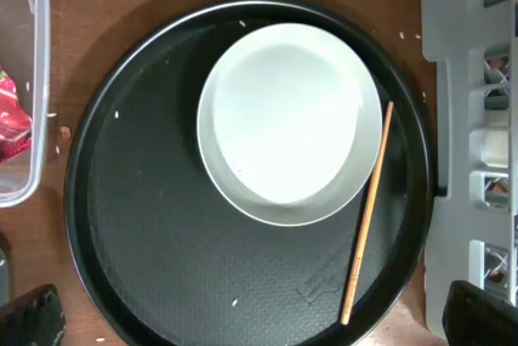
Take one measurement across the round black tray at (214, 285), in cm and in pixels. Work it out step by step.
True size: about 35.9 cm
Edge pixels: (66, 189), (432, 189)
Size in pixels = 432 - 66 = 366 px
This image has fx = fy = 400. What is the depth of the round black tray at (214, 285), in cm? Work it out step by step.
Depth = focal length * true size / size in pixels = 400 * 35.9 / 366 = 39.2 cm
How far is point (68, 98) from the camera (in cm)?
32.1
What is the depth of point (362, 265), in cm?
42.2
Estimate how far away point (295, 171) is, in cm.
38.7
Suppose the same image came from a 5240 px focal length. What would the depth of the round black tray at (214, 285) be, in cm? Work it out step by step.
Depth = focal length * true size / size in pixels = 5240 * 35.9 / 366 = 514.0 cm
